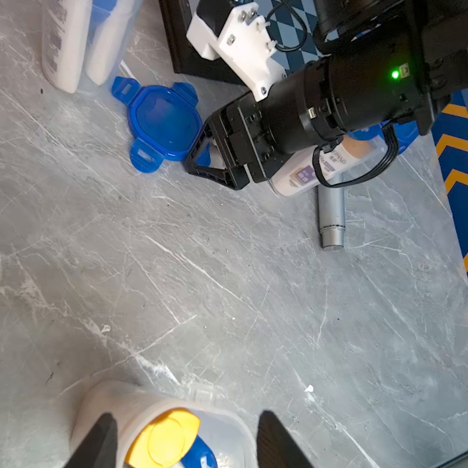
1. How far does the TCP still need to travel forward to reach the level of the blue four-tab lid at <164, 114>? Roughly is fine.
approx. 30 centimetres
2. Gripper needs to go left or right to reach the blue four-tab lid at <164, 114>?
left
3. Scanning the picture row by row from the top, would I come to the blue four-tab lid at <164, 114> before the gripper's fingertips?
yes
